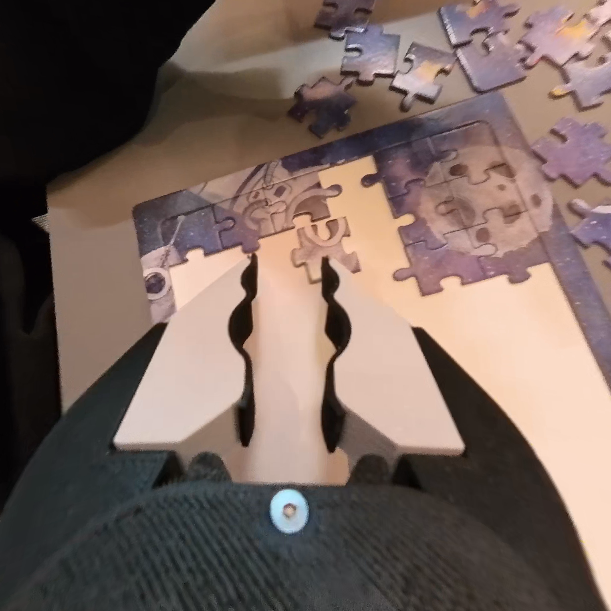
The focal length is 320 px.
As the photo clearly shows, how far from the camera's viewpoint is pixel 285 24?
19.0cm

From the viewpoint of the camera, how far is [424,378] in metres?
0.079

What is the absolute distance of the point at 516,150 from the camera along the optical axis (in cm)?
17.0

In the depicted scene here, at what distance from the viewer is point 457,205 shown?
169 millimetres

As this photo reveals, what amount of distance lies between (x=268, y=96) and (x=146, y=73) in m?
0.067

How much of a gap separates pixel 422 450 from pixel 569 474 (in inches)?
5.18

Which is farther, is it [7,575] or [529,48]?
[529,48]

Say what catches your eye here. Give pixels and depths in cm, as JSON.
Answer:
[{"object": "puzzle tray", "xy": [500, 340], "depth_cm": 15.9}, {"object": "moon", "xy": [468, 202], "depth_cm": 16.9}, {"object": "dark sleeve", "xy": [31, 28], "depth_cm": 12.9}]

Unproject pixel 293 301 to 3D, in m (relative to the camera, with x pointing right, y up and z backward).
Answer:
(-0.007, 0.003, -0.169)

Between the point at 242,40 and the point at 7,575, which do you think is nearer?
the point at 7,575

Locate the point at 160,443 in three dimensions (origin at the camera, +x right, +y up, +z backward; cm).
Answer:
(-2.9, -2.7, -6.4)

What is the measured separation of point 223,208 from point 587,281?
0.613 ft

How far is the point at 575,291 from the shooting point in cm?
16.0

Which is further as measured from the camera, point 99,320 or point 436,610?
point 99,320

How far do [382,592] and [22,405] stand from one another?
19.4 centimetres

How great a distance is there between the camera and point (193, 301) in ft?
0.330

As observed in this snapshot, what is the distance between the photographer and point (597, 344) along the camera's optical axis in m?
0.156

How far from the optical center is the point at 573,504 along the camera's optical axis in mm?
149
